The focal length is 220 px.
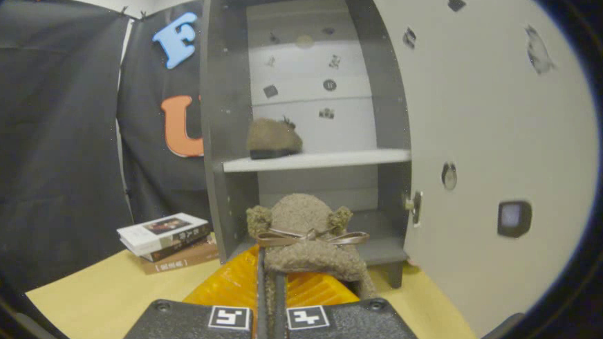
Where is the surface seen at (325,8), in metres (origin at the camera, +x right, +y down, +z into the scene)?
(0.113, -0.618, 0.560)

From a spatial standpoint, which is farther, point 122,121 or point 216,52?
point 122,121

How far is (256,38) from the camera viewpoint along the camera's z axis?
0.584 m

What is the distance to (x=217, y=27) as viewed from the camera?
0.357 m

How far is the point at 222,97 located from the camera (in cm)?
40.8

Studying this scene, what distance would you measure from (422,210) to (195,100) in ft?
2.859

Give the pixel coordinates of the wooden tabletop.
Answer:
(107, 301)

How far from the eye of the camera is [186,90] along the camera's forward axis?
77.8 centimetres

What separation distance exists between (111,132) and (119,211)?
1.447 ft

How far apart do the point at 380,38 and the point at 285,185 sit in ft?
1.695

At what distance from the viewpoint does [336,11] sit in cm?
56.0

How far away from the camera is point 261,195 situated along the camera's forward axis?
64.3cm

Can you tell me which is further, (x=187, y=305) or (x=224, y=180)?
(x=224, y=180)

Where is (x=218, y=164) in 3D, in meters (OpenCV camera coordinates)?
(-0.152, -0.010, 0.388)

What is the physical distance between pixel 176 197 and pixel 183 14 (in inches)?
41.39

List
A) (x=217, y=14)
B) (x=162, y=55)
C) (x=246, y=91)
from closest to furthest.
(x=217, y=14) → (x=246, y=91) → (x=162, y=55)

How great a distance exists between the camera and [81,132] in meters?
0.582

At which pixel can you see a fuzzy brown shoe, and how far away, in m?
[274,136], 0.422 m

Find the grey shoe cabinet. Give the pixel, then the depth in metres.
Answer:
(225,114), 0.418 metres

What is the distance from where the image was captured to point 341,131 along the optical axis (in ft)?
1.998
